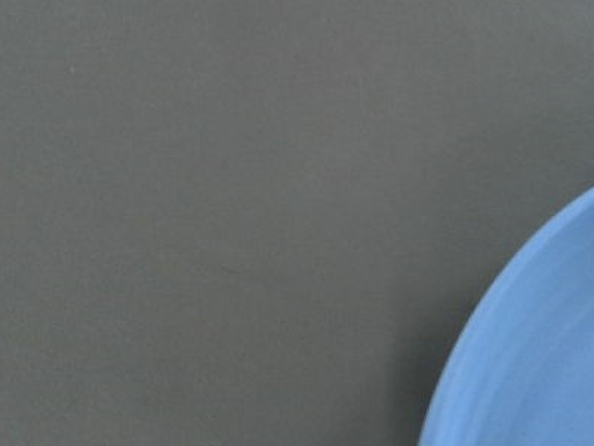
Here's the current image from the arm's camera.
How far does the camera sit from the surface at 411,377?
~0.190 m
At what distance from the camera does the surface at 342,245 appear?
~0.192 m
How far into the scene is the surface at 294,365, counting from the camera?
~0.189 m
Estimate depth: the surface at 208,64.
~0.195 m
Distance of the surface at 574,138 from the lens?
~0.199 m
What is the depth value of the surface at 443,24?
~0.200 m
